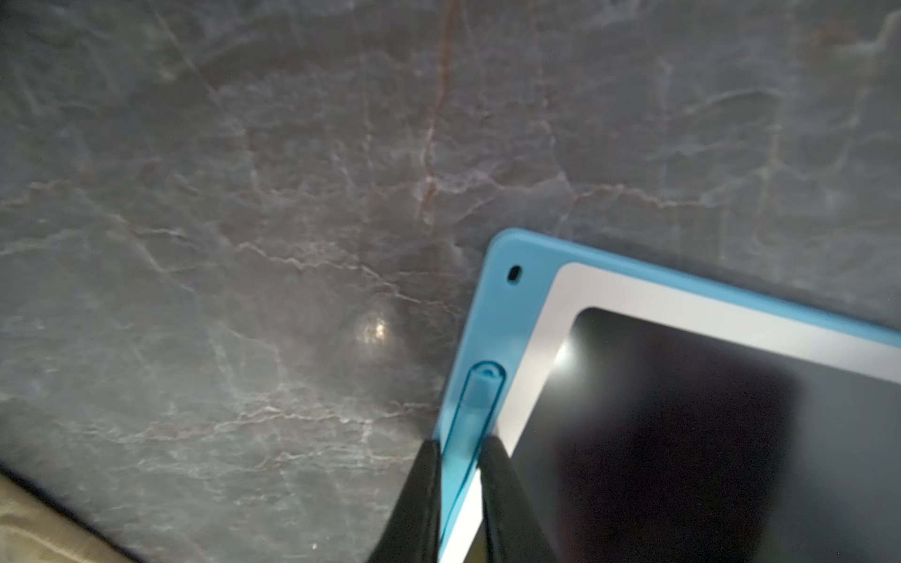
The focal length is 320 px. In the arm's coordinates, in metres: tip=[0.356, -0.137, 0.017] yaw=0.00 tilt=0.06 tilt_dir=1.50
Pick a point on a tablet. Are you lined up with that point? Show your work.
Tablet: at (690, 407)
Where the gripper would land: (451, 455)
Error right in the image ~ 0.064 m
Error up in the image ~ 0.020 m
Image right, in the arm's axes = (cos(yaw), sin(yaw)) = (cos(0.00), sin(0.00)) = (1.000, 0.000)
Image up, in the arm's axes = (-sin(yaw), cos(yaw)) = (0.000, 1.000)
Move = error right * image right + error up * image up = 0.064 * (1.000, 0.000) + 0.020 * (0.000, 1.000) = (0.064, 0.020) m
Goal = tip + move = (0.356, -0.137) + (0.064, 0.020) = (0.420, -0.117) m
Distance to move = sqrt(0.064**2 + 0.020**2) = 0.067 m
Lined up (within 0.02 m)? 0.067 >= 0.02, so no
